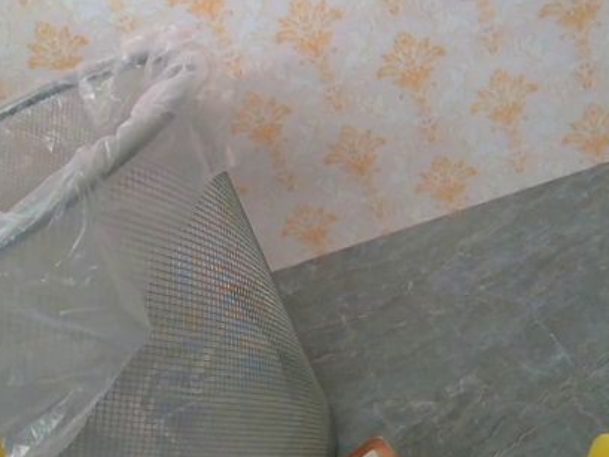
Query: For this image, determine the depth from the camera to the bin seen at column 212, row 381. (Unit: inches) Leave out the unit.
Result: 11.4
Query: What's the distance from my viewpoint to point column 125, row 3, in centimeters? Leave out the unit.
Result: 48.8
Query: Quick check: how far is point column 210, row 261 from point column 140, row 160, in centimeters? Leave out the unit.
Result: 7.5
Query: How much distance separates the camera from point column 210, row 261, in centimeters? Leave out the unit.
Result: 28.9
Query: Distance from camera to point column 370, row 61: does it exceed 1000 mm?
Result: no
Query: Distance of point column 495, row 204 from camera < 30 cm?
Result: no
